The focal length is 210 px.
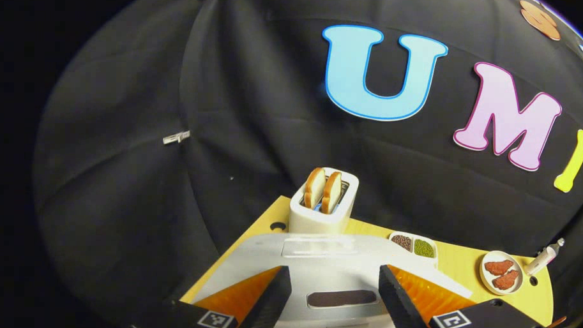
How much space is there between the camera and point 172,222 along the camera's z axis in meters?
0.719

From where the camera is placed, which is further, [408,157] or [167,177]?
[167,177]

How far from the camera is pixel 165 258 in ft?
2.237

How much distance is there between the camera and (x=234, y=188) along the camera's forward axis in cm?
81.4

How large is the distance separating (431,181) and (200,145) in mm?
809

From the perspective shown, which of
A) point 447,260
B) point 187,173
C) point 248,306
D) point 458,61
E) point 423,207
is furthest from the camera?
point 187,173

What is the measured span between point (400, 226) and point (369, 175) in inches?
9.62

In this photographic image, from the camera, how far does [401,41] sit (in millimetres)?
375

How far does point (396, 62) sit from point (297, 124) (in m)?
0.347

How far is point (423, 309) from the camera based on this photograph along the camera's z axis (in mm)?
63

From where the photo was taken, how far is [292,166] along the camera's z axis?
67.5cm

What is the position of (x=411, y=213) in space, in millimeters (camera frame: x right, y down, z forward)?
(381, 177, 553)

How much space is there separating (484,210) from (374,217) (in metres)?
0.395

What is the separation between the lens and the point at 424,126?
447 millimetres

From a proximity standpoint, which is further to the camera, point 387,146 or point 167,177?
point 167,177

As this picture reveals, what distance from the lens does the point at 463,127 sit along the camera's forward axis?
39.0cm

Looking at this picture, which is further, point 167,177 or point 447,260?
point 167,177

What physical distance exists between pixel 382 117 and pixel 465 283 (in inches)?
22.99

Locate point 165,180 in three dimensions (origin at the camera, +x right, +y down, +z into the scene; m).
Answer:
(-0.489, 0.056, 0.671)

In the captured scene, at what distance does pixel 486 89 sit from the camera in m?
0.307

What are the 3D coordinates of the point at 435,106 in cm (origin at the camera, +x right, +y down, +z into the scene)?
(35.6, -18.1, 41.2)

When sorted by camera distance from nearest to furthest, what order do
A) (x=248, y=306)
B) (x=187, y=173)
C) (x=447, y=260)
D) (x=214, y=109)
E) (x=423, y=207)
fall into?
(x=248, y=306), (x=447, y=260), (x=423, y=207), (x=214, y=109), (x=187, y=173)

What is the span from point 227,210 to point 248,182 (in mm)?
197
